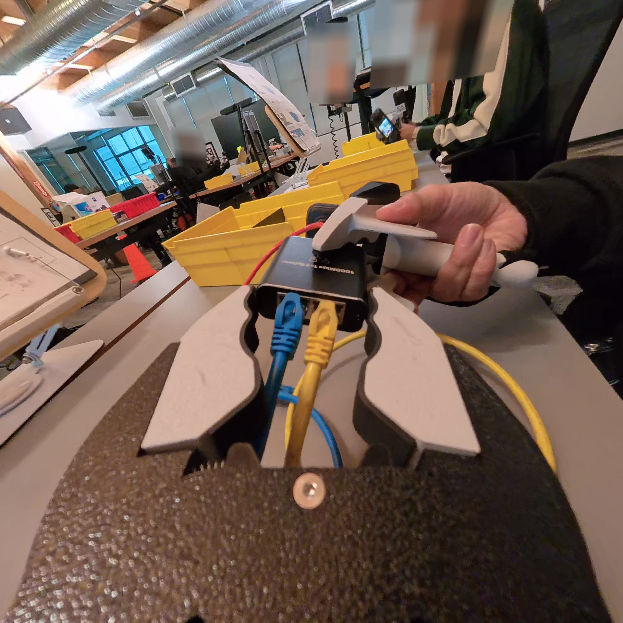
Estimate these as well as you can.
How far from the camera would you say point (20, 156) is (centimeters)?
485.7
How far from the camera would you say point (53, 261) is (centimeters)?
37.3
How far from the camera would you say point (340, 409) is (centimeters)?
21.7
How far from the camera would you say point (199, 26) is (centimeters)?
439.9
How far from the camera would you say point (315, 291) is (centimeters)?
12.1
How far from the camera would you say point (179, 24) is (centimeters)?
438.5
